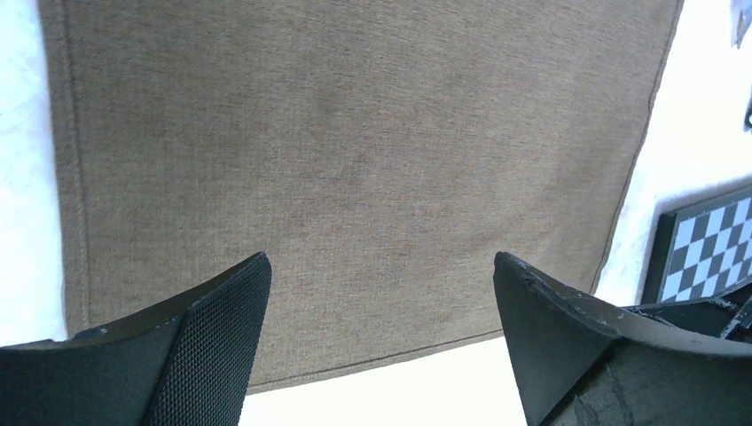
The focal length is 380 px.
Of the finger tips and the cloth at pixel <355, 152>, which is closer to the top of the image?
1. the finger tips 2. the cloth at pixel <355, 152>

2.

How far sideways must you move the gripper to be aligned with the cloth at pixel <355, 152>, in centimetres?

left 1.8 cm

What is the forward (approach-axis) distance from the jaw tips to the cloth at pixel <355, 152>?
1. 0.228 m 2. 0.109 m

2.

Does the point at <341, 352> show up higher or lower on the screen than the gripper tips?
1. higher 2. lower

2.

